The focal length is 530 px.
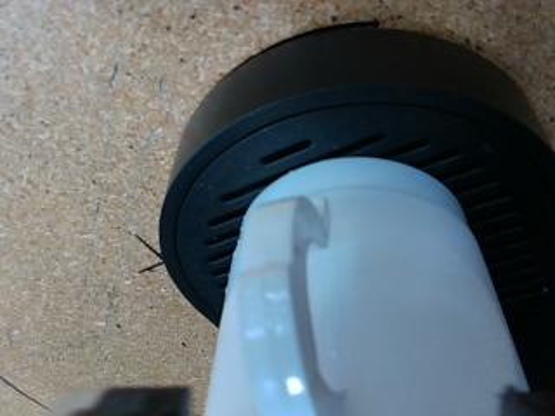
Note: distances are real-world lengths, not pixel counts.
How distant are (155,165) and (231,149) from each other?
53mm

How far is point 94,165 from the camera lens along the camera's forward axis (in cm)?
17.6

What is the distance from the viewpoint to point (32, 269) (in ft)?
0.707

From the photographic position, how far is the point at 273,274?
70 millimetres

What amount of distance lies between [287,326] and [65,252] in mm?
162

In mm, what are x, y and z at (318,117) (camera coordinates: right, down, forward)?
(7, -21, 124)

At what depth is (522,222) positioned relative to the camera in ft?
0.477

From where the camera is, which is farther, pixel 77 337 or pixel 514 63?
pixel 77 337

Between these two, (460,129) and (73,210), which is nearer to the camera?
(460,129)

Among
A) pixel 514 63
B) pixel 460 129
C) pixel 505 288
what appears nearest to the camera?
pixel 460 129

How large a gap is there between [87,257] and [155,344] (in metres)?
0.064

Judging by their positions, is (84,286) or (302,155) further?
(84,286)

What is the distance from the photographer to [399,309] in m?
0.098

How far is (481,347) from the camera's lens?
10.1 cm

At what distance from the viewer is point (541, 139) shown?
4.96 inches

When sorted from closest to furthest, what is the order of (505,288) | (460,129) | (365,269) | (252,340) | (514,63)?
(252,340), (365,269), (460,129), (514,63), (505,288)

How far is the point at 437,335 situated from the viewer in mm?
97

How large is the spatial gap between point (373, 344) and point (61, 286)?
0.559 feet

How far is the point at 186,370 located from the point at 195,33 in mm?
182

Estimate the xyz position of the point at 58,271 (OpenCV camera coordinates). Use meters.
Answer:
(-0.092, 0.026, 0.216)

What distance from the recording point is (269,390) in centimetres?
7.1

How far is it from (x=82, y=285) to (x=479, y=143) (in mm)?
168

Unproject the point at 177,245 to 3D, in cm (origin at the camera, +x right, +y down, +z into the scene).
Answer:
(-3.2, 1.1, 15.6)
